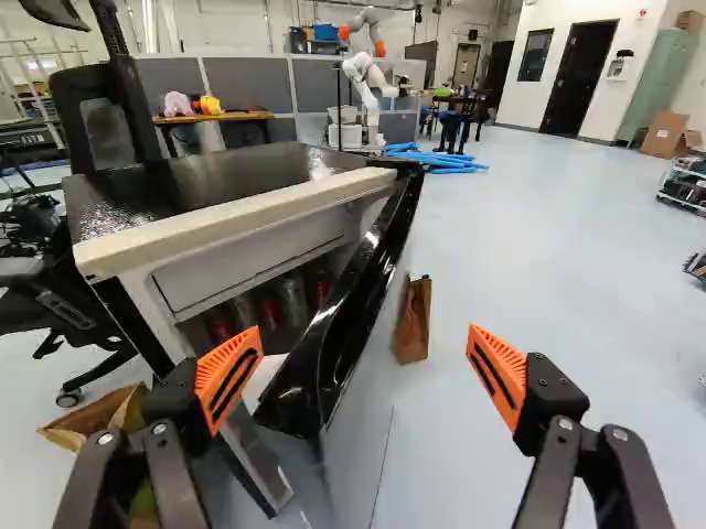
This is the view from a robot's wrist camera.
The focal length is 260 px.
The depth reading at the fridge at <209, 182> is 37.2 cm.
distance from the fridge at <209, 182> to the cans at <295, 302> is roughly 34.1 cm
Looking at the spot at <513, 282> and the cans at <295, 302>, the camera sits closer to the cans at <295, 302>.
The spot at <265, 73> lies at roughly 258.2 cm from the camera.
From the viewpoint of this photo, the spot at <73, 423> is 54.4 cm away.
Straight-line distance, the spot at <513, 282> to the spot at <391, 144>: 268.0 cm.
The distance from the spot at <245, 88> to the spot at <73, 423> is 304.2 cm.
